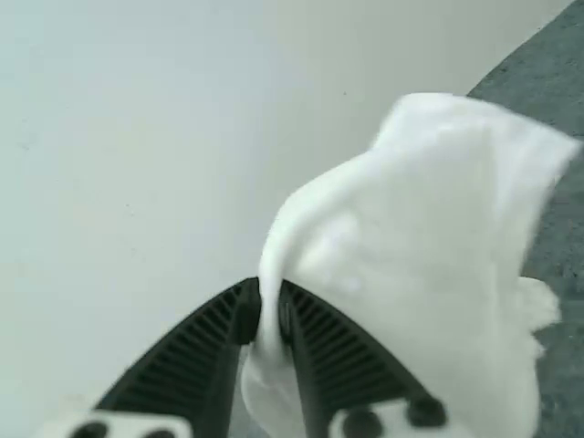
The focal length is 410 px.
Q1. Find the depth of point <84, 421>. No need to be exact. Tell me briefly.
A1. 7 cm or so.

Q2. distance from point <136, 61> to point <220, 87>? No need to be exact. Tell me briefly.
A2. Approximately 8 cm.

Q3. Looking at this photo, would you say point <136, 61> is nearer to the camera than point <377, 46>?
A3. yes

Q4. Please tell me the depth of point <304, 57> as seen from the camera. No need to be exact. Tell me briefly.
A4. About 45 cm from the camera.

